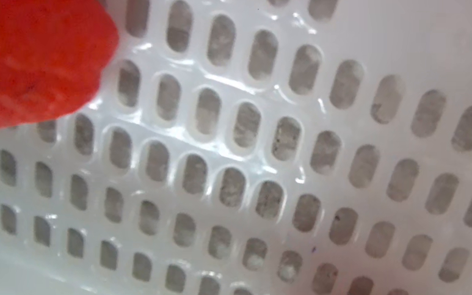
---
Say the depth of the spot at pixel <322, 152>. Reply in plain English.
In this image, the depth of the spot at pixel <322, 152> is roughly 100 mm.

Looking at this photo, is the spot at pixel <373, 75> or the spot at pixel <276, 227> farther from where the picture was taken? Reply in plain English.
Measured from the camera, the farther of the spot at pixel <373, 75> and the spot at pixel <276, 227> is the spot at pixel <276, 227>.

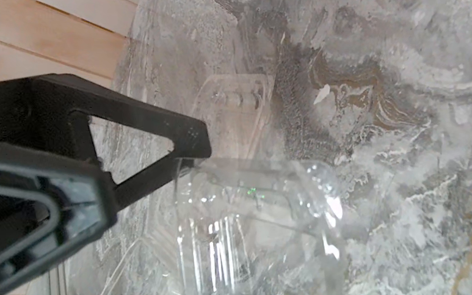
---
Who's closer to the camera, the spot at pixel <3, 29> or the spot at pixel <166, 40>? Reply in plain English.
Looking at the spot at pixel <3, 29> and the spot at pixel <166, 40>, what sits nearer the lens is the spot at pixel <166, 40>.

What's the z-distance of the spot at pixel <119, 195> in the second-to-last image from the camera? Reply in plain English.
The estimated depth of the spot at pixel <119, 195> in the second-to-last image from the camera is 124 mm.

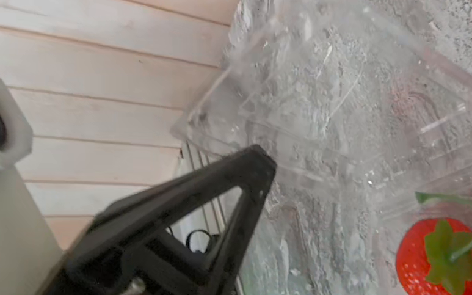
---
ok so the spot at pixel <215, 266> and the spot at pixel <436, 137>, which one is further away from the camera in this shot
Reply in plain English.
Out of the spot at pixel <215, 266> and the spot at pixel <436, 137>, the one further from the camera is the spot at pixel <436, 137>.

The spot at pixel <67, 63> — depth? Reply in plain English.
The scene depth at the spot at pixel <67, 63> is 584 mm.

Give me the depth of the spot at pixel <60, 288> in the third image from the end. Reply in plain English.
From the lens, the spot at pixel <60, 288> in the third image from the end is about 143 mm away.

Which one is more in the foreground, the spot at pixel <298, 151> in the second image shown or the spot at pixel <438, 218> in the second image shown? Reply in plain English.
Of the two, the spot at pixel <298, 151> in the second image shown and the spot at pixel <438, 218> in the second image shown, the one nearest the camera is the spot at pixel <438, 218> in the second image shown.

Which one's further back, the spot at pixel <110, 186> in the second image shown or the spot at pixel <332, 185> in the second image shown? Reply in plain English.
In terms of distance to the camera, between the spot at pixel <110, 186> in the second image shown and the spot at pixel <332, 185> in the second image shown the larger belongs to the spot at pixel <332, 185> in the second image shown.

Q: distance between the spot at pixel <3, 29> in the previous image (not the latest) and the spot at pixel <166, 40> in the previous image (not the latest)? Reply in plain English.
Measured in 3D, the distance from the spot at pixel <3, 29> in the previous image (not the latest) to the spot at pixel <166, 40> in the previous image (not the latest) is 283 mm.

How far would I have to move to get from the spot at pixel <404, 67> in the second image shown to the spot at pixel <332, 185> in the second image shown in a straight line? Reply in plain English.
The real-world distance between the spot at pixel <404, 67> in the second image shown and the spot at pixel <332, 185> in the second image shown is approximately 61 mm.

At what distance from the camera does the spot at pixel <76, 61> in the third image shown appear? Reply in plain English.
From the lens, the spot at pixel <76, 61> in the third image shown is about 584 mm away.

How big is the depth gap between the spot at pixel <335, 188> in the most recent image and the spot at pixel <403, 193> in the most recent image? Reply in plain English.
The extra depth of the spot at pixel <335, 188> in the most recent image over the spot at pixel <403, 193> in the most recent image is 67 mm.

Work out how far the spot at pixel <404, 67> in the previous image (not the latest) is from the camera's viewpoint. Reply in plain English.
The spot at pixel <404, 67> in the previous image (not the latest) appears at a camera distance of 162 mm.

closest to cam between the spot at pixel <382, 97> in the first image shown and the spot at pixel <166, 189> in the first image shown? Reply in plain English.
Between the spot at pixel <382, 97> in the first image shown and the spot at pixel <166, 189> in the first image shown, the one that comes first in depth is the spot at pixel <382, 97> in the first image shown.

